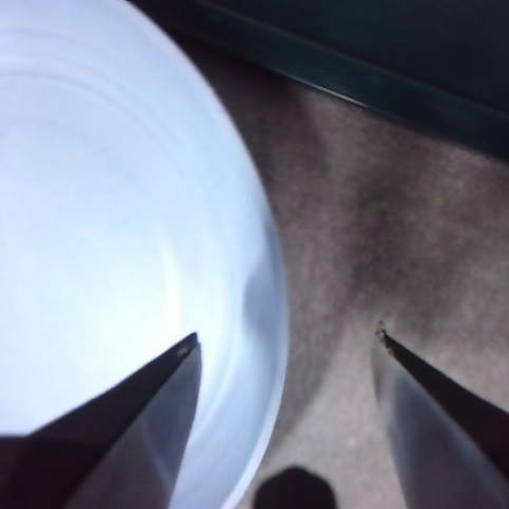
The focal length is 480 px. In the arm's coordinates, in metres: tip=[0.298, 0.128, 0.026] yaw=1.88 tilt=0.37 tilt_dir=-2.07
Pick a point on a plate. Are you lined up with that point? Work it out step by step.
Plate: at (79, 212)
Spot straight below the gripper: (286, 345)
Error right in the image ~ -0.075 m
Error up in the image ~ 0.035 m
Image right, in the arm's axes = (cos(yaw), sin(yaw)) = (cos(1.88), sin(1.88)) = (-0.304, 0.953)
Image up, in the arm's axes = (-sin(yaw), cos(yaw)) = (-0.953, -0.304)
Move = error right * image right + error up * image up = -0.075 * (-0.304, 0.953) + 0.035 * (-0.953, -0.304) = (-0.011, -0.082) m
Goal = tip + move = (0.298, 0.128) + (-0.011, -0.082) = (0.287, 0.046) m
Length of the move = sqrt((-0.011)**2 + (-0.082)**2) = 0.083 m
Lined up (within 0.02 m)? 0.083 >= 0.02, so no
